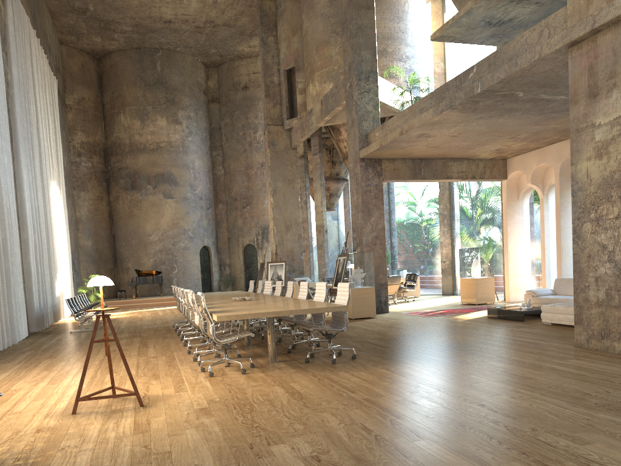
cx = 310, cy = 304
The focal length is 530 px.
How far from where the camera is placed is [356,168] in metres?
13.2

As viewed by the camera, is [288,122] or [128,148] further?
[128,148]

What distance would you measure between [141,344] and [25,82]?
8447 millimetres

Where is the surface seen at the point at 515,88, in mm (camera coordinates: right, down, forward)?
(3187, -3374, 8298)

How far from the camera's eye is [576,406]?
4346 millimetres

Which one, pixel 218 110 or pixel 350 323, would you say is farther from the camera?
pixel 218 110

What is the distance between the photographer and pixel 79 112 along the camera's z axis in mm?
23860

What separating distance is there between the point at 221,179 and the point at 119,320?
13312 millimetres

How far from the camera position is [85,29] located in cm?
2197

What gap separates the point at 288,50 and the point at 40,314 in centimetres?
1238

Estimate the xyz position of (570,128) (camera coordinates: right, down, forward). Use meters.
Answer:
(3.36, -2.27, 6.88)

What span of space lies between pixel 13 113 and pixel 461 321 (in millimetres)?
11288

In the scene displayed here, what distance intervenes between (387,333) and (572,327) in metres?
3.07

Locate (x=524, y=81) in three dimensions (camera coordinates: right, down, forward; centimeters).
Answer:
(321, -335, 800)

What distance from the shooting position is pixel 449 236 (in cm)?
1868

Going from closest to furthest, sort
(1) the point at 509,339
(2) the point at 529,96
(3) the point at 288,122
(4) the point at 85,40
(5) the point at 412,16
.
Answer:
(1) the point at 509,339 < (2) the point at 529,96 < (5) the point at 412,16 < (3) the point at 288,122 < (4) the point at 85,40

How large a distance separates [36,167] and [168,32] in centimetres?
1179

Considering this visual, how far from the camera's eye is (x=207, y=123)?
26.4m

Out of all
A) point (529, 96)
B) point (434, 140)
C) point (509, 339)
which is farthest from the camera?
point (434, 140)

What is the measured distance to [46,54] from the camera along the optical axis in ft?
62.1

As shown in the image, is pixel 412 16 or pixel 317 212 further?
pixel 317 212

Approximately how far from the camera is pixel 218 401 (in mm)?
5196

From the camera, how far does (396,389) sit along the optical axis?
5.25 m
